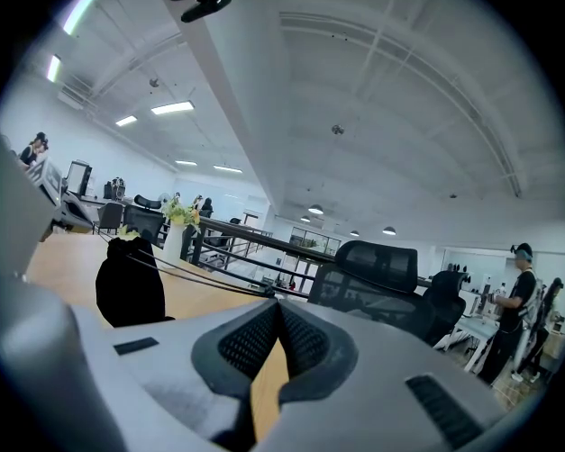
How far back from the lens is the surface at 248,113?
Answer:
1.26 m
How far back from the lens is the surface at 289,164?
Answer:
3.86 m
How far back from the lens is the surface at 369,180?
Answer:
3.39 m
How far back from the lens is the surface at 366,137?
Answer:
2.24 m
